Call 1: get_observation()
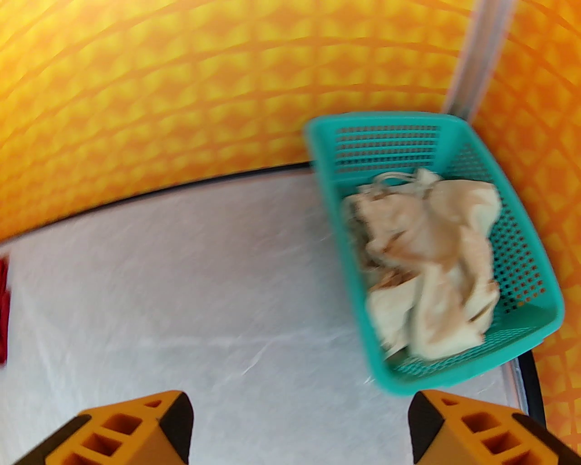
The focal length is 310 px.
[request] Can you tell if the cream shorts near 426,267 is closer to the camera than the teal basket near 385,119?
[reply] yep
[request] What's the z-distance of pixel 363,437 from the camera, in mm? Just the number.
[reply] 286
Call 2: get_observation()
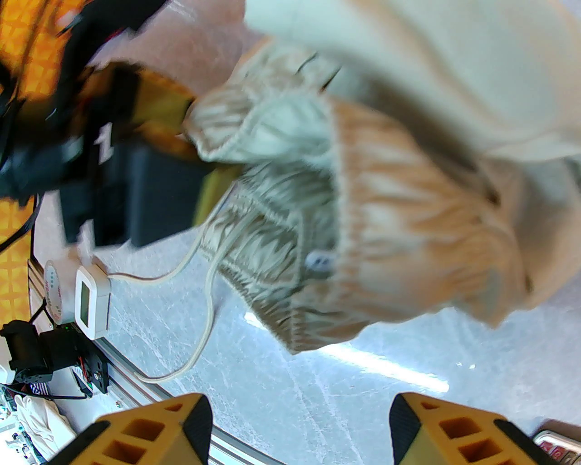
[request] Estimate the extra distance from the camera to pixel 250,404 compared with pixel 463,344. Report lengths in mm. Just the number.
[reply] 69
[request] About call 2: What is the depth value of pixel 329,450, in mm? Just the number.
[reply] 203
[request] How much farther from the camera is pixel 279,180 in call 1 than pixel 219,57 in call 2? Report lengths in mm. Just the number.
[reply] 229
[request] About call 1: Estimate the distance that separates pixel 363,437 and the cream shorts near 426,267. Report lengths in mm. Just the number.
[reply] 201
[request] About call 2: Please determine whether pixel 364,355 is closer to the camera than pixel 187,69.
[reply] yep
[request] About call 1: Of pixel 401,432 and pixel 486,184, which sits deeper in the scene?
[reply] pixel 486,184
